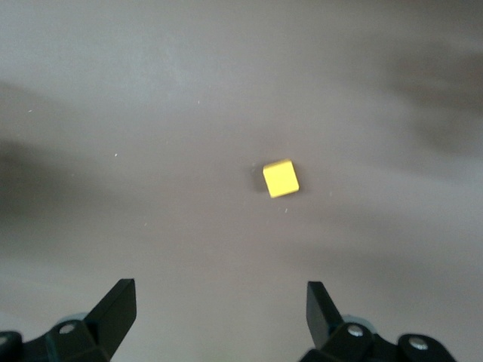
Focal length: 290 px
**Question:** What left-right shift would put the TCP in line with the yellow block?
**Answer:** right: 2.9 inches

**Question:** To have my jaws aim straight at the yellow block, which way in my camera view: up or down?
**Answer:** up

